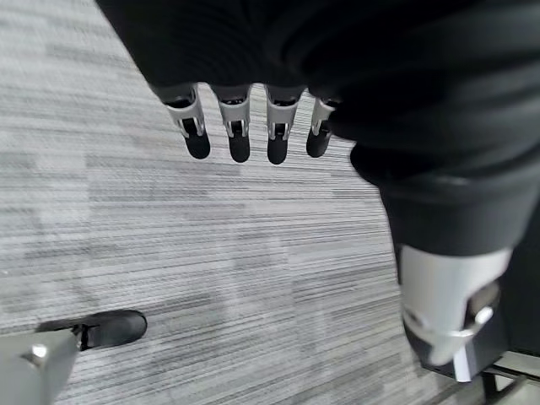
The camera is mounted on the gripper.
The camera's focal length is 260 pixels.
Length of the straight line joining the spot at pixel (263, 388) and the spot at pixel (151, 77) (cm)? around 72.4 cm
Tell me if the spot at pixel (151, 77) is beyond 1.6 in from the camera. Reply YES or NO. YES
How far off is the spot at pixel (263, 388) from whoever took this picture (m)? around 0.642 m
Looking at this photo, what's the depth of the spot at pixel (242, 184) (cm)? around 69.3 cm
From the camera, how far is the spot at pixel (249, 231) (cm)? around 68.4 cm
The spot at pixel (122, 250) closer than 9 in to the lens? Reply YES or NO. NO
